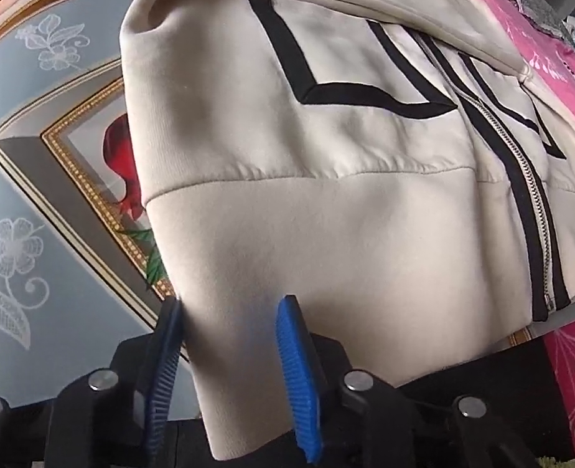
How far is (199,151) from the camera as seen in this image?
139 mm

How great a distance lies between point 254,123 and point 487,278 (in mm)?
135

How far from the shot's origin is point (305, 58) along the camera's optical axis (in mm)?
209

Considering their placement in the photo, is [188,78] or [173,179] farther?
[188,78]

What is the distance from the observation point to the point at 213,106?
158 millimetres

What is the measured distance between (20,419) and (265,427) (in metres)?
0.08

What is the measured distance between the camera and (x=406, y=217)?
0.17 meters

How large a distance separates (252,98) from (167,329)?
119 millimetres

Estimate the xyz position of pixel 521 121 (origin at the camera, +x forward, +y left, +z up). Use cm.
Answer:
(28.5, -21.3, 9.4)

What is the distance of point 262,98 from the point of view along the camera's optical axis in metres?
0.17

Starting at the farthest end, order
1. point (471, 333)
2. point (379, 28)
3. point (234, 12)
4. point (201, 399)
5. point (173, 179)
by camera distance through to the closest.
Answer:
point (379, 28)
point (234, 12)
point (471, 333)
point (173, 179)
point (201, 399)

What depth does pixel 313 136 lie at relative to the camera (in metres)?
0.17

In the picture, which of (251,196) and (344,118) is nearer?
(251,196)

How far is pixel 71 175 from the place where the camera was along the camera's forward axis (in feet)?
0.41

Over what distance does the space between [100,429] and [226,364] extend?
5.6 centimetres

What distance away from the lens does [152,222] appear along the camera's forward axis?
12.6 centimetres

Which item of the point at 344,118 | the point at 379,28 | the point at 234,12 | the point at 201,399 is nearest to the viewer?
the point at 201,399

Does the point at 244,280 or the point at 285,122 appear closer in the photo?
the point at 244,280

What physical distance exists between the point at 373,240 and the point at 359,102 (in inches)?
3.49

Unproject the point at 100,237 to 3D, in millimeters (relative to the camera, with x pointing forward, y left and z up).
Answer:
(120, 64, -1)

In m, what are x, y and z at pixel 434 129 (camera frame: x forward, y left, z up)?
(0.215, -0.091, 0.061)

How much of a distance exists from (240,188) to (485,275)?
0.413ft

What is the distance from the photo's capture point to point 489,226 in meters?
0.19
